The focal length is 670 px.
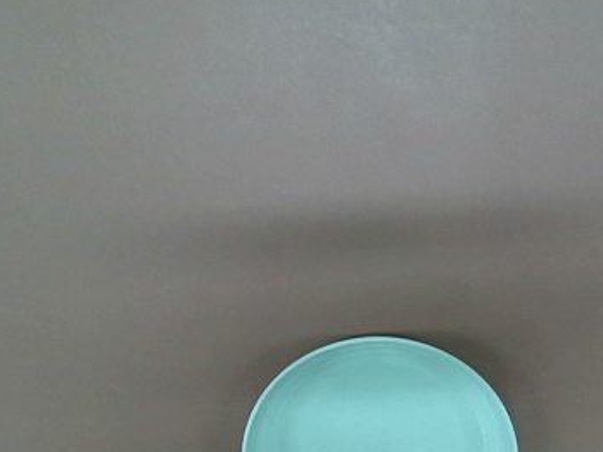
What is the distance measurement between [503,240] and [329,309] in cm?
13.1

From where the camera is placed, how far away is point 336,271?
1.536ft

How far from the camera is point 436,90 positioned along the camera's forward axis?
0.440 meters

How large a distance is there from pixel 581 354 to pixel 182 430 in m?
0.300

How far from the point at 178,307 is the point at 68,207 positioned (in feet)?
0.330

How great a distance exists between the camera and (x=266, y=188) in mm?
466

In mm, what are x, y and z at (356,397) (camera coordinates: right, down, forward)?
(40, 125, 477)

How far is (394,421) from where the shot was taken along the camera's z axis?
0.477 meters

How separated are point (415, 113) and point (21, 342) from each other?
326mm

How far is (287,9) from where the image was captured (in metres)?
0.445

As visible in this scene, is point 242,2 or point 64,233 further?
point 64,233

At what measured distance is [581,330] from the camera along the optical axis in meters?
0.451

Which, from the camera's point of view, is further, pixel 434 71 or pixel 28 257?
pixel 28 257

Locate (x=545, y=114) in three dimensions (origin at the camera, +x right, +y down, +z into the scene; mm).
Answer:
(160, -73, 433)

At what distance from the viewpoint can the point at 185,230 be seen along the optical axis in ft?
1.566

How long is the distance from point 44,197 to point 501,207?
0.313 metres

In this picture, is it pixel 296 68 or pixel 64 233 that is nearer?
pixel 296 68

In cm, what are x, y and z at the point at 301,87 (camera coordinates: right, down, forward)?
(0.1, -8.9, 45.2)

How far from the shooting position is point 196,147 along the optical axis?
0.467 metres

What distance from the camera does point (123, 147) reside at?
474mm

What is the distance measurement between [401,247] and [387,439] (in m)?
0.144
